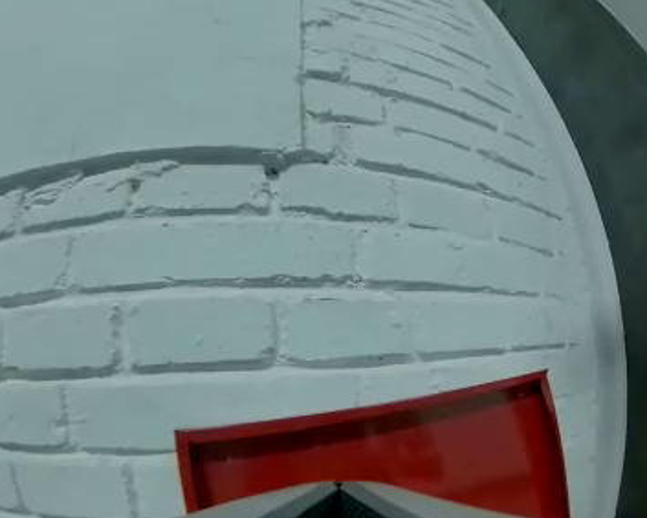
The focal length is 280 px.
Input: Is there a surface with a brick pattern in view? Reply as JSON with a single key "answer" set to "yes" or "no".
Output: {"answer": "yes"}
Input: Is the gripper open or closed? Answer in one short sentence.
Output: It can't be told from this view, as too little of the gripper is showing.
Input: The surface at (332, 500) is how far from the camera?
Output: Roughly 0.076 m
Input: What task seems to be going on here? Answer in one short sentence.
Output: The gripper seems to be near a red tray-like object, but the exact task isn't clear.
